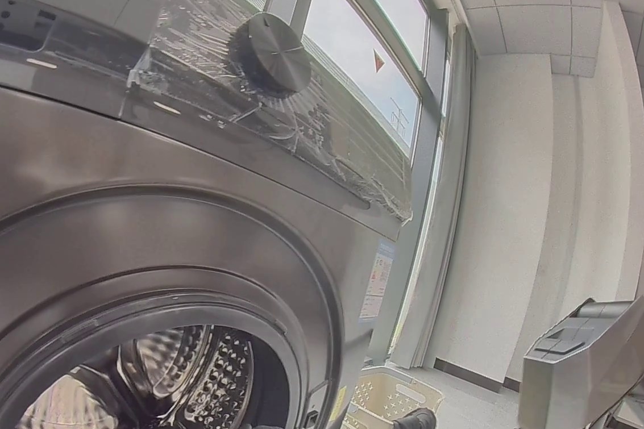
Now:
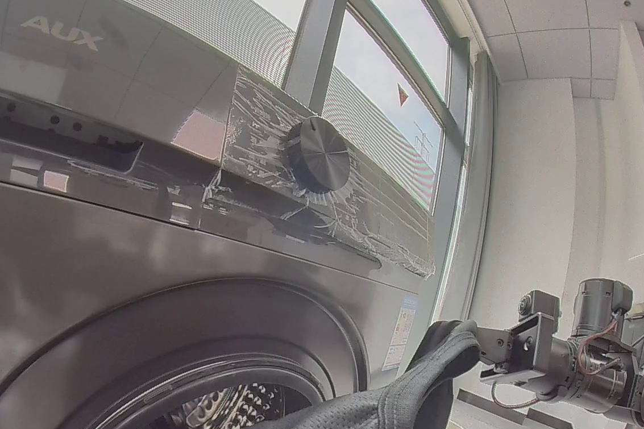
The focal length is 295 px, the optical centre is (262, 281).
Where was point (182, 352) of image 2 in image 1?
[110, 280]
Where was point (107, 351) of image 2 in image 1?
[13, 273]
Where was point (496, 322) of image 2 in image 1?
[472, 292]
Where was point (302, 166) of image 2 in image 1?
[253, 60]
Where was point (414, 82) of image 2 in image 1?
[390, 49]
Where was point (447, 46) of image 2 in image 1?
[425, 16]
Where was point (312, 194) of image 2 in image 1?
[266, 96]
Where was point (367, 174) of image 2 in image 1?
[333, 93]
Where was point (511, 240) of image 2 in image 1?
[486, 210]
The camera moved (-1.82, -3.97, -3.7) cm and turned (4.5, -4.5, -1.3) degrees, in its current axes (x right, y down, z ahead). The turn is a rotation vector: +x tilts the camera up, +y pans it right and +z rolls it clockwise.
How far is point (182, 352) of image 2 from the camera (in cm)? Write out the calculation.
Same point in image 1: (110, 280)
Lens distortion: too large to triangulate
Depth by eye ≈ 20.0 cm
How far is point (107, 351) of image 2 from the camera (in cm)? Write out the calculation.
Same point in image 1: (13, 273)
Lens distortion: too large to triangulate
Depth by eye ≈ 16.5 cm
